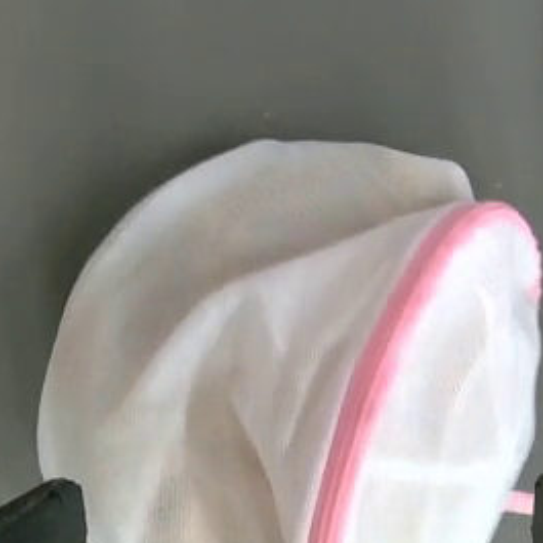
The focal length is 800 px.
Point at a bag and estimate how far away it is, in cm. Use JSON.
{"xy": [289, 431], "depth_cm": 20.9}
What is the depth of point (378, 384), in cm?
19.9
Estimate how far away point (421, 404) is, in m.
0.213
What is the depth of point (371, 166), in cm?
24.4
